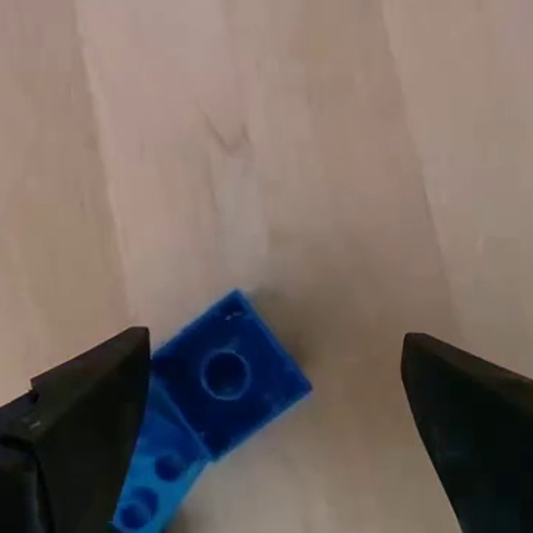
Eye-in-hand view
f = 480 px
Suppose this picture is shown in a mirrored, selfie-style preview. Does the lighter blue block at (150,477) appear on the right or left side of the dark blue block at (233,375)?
right

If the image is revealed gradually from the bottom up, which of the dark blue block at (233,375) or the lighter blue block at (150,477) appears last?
the dark blue block

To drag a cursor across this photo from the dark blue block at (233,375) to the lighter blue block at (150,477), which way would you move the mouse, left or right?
left

